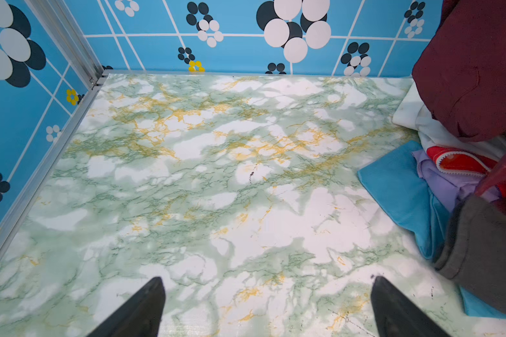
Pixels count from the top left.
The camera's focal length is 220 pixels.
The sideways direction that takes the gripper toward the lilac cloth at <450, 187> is right.
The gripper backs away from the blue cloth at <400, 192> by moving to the left.
